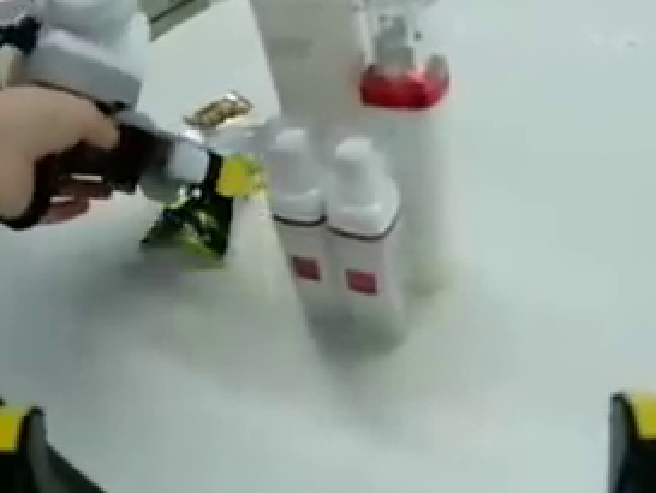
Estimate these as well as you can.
Prompt: Where along the depth axis is point (484, 289), counting from the camera?
Response: 28.0 centimeters

Prompt: Guess how far point (193, 426) is from the lens.
Response: 24.7 centimeters

Prompt: What distance separates point (239, 82) from the camera?
Response: 54.8 centimeters

Prompt: Along the viewing direction, how far away is point (328, 390)?
Response: 25.2 centimeters

Prompt: Check which of point (529, 412) and point (476, 313) is farther from the camera.
Response: point (476, 313)

Prompt: Is point (320, 99) more distant from the camera than 50 centimeters? (yes/no)
Response: no

Prompt: In three-dimensional space, how far apart are point (476, 313) and point (529, 412)?
Response: 6.7 centimeters

